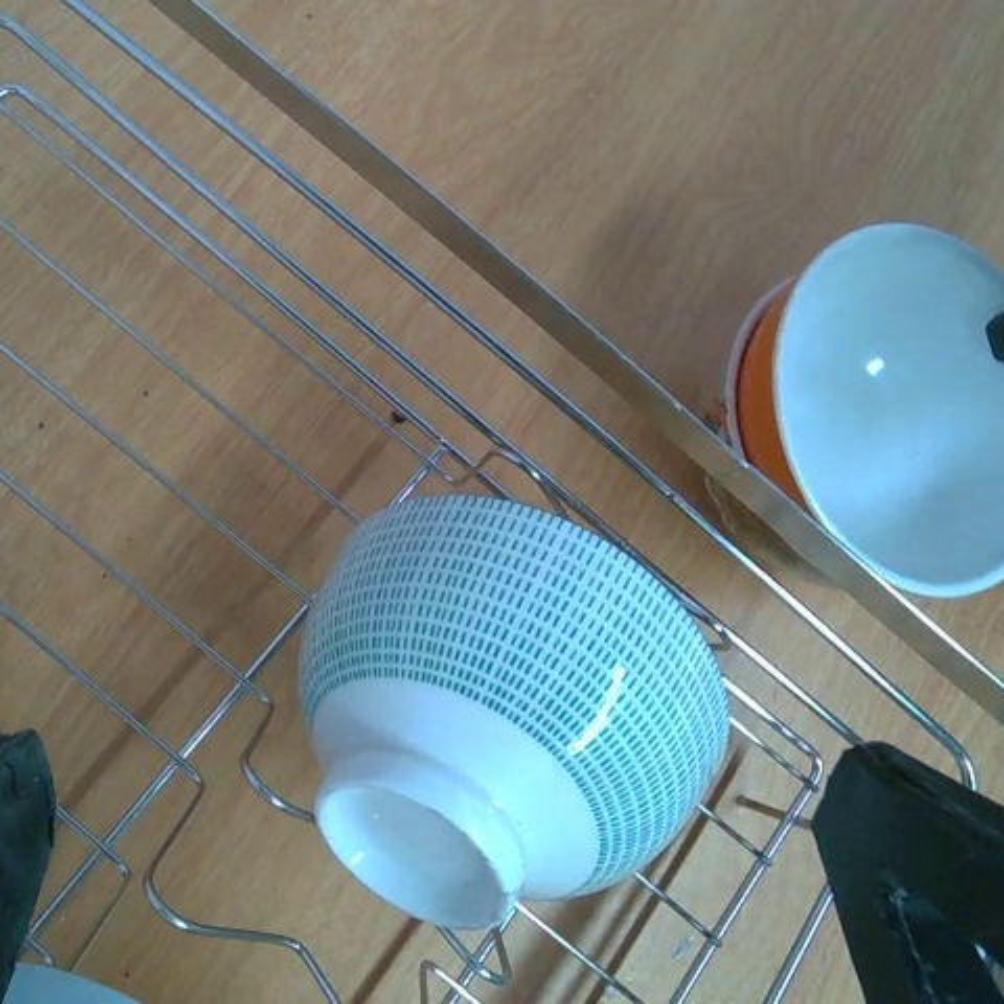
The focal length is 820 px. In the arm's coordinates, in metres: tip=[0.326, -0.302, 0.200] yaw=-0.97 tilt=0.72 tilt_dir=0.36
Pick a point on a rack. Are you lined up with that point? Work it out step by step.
Rack: pixel (55, 126)
Going straight down, the gripper lands at: (356, 747)
Gap right in the picture ≈ -0.109 m
Gap up in the picture ≈ 0.214 m
Picture right, in the arm's axes = (cos(yaw), sin(yaw)) = (cos(-0.97), sin(-0.97)) = (0.565, -0.825)
Picture up, in the arm's axes = (-sin(yaw), cos(yaw)) = (0.825, 0.565)
Move = gap right × picture right + gap up × picture up = -0.109 × (0.565, -0.825) + 0.214 × (0.825, 0.565) = (0.115, 0.211) m
New position = tip + move = (0.326, -0.302) + (0.115, 0.211) = (0.441, -0.091) m
Length of the move = √(0.115² + 0.211²) = 0.240 m
Lined up (within 0.02 m)? 0.240 ≥ 0.02, so no
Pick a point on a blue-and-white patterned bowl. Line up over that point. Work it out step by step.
Blue-and-white patterned bowl: pixel (515, 705)
Going straight down, the gripper lands at: (356, 747)
Gap right in the picture ≈ 0.031 m
Gap up in the picture ≈ 0.009 m
Picture right, in the arm's axes = (cos(yaw), sin(yaw)) = (cos(-0.97), sin(-0.97)) = (0.565, -0.825)
Picture up, in the arm's axes = (-sin(yaw), cos(yaw)) = (0.825, 0.565)
Move = gap right × picture right + gap up × picture up = 0.031 × (0.565, -0.825) + 0.009 × (0.825, 0.565) = (0.025, -0.020) m
New position = tip + move = (0.326, -0.302) + (0.025, -0.020) = (0.351, -0.322) m
Length of the move = √(0.025² + (-0.020)²) = 0.032 m
Lined up before the move (within 0.02 m)? 0.032 ≥ 0.02, so no
